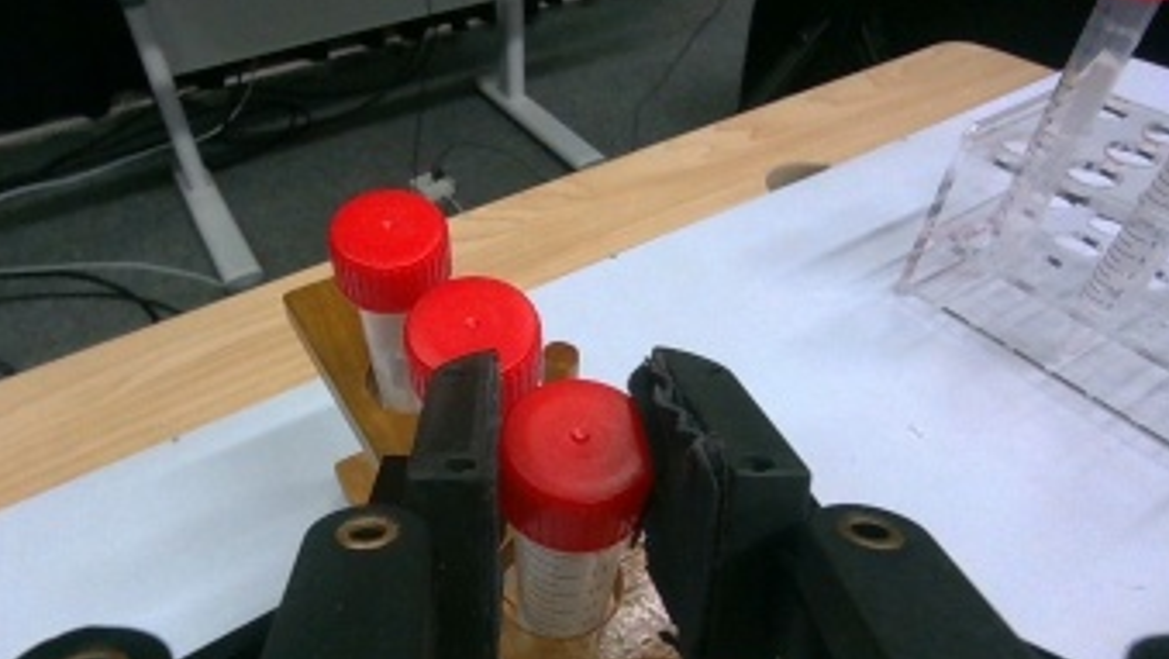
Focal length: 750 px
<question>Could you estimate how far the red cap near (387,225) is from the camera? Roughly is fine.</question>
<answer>Around 5 in</answer>
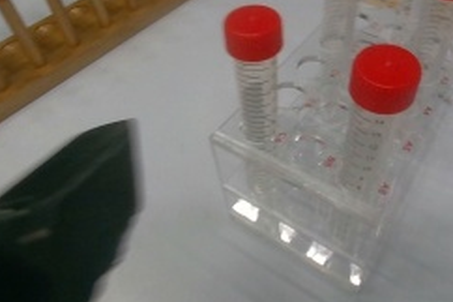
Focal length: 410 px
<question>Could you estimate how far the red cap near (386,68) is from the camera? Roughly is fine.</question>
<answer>Around 5 in</answer>
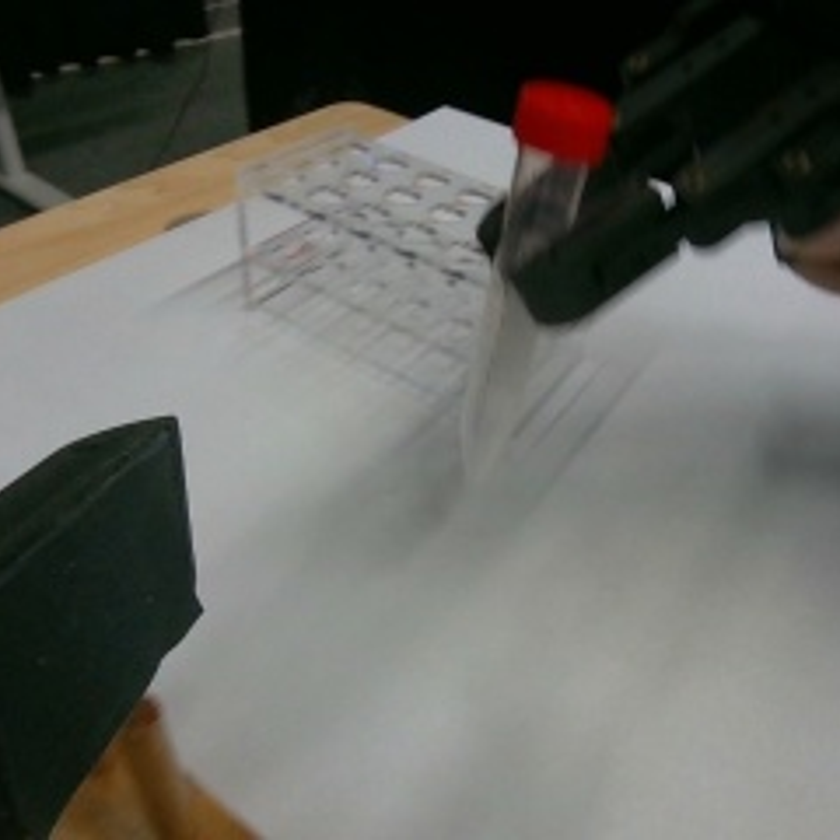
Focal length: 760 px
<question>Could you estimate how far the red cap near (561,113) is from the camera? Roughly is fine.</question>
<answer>Around 6 in</answer>
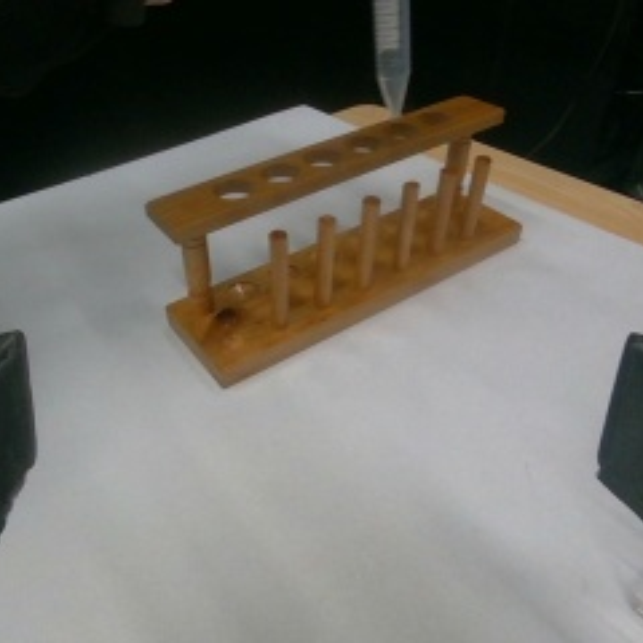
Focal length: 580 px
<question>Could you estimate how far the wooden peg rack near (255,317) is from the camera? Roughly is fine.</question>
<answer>Around 13 in</answer>
